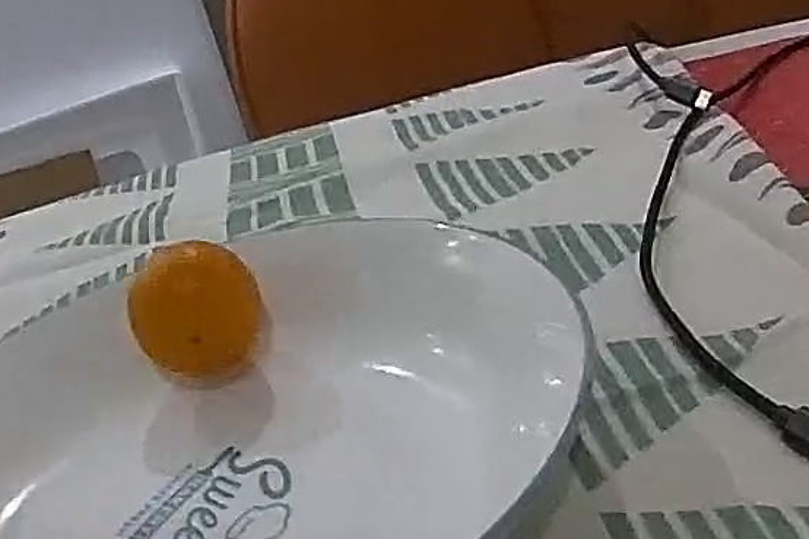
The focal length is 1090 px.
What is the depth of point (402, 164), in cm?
49.1
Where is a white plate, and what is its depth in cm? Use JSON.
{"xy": [406, 403], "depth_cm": 30.7}
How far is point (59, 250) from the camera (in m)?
0.54
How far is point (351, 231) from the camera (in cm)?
35.0
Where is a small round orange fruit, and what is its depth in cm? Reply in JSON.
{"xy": [196, 311], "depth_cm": 33.3}
